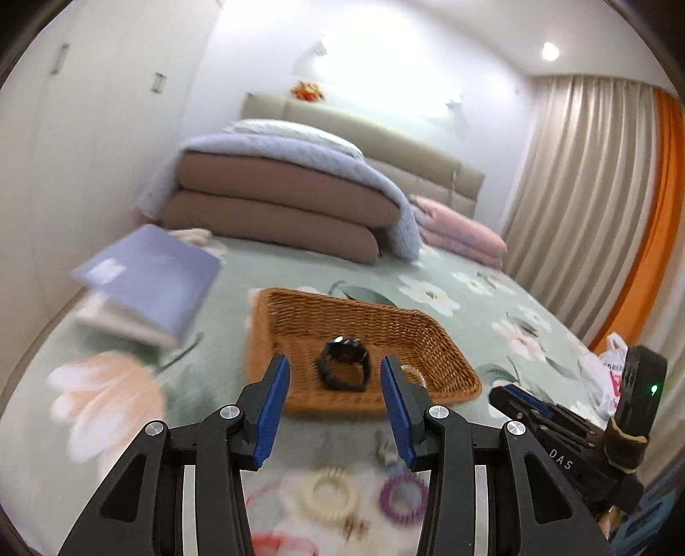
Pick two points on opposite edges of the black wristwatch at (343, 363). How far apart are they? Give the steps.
True size ≈ 6.7 cm
Opposite edges: (314, 361), (370, 365)
Size in the image = √((370 - 314)² + (365 - 361)²) = 56 px
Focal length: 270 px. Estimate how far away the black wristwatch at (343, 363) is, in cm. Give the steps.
Distance from the camera = focal length × true size / size in the image = 270 × 6.7 / 56 = 32.3 cm
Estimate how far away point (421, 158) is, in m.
1.641
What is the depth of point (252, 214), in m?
0.619
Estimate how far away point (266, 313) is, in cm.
31.3
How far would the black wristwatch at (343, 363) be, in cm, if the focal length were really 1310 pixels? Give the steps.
Distance from the camera = focal length × true size / size in the image = 1310 × 6.7 / 56 = 156.7 cm
